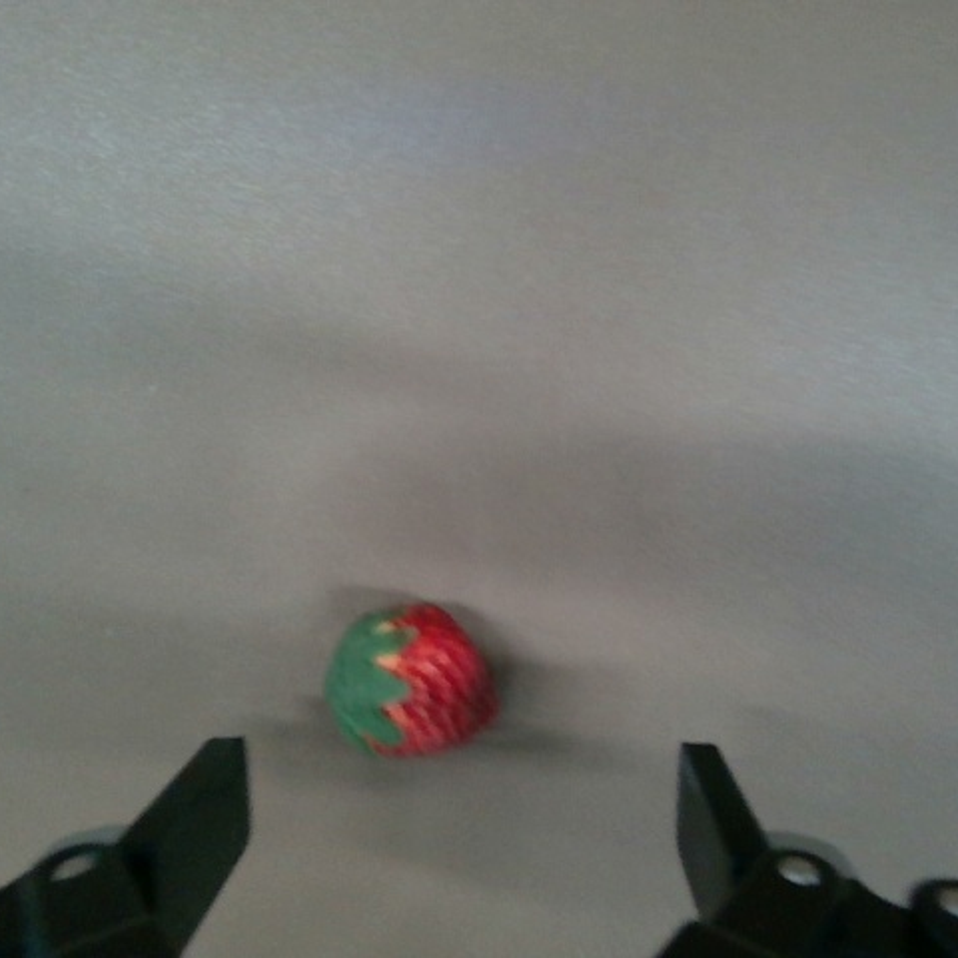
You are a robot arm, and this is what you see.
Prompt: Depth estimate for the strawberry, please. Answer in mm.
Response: 155

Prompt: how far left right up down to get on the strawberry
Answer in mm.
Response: left by 12, then up by 21

